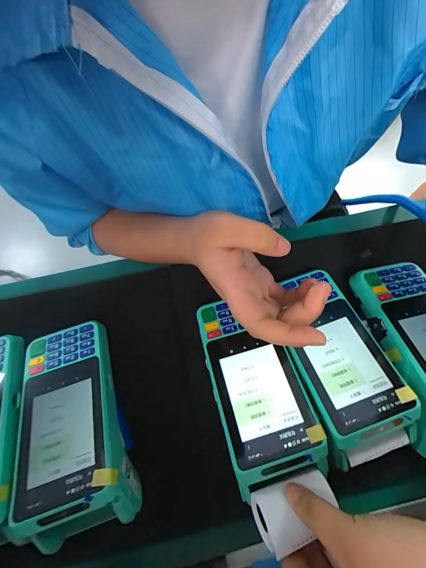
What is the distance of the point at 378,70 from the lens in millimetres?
143

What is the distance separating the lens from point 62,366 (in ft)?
0.782

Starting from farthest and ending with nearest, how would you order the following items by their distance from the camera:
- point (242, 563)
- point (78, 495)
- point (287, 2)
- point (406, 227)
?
point (406, 227) → point (242, 563) → point (78, 495) → point (287, 2)

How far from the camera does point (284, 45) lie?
12.6cm

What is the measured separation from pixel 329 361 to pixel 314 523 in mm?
110

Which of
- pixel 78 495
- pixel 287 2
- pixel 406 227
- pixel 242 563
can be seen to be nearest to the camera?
pixel 287 2

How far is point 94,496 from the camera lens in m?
0.187

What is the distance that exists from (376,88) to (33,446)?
356 mm

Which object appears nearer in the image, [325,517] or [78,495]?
[325,517]

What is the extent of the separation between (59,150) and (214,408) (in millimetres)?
264

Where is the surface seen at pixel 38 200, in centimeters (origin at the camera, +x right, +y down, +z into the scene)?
(-17.6, -8.5, 24.9)

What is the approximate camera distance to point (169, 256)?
25.6 centimetres

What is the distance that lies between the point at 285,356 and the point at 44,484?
0.213 metres

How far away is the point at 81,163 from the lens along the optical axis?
0.192 meters

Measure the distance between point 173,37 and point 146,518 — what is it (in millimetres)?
367

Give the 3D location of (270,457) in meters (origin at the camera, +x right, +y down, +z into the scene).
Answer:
(0.044, 0.131, 0.196)

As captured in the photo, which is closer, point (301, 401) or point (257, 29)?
point (257, 29)

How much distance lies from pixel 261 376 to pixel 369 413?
3.42 inches

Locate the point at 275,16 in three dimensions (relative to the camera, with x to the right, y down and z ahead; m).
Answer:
(0.032, -0.137, 0.122)

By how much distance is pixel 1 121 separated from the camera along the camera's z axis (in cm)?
15.3

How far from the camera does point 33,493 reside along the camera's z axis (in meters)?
0.193

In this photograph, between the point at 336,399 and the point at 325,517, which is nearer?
the point at 325,517

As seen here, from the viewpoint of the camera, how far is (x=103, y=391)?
0.224 meters
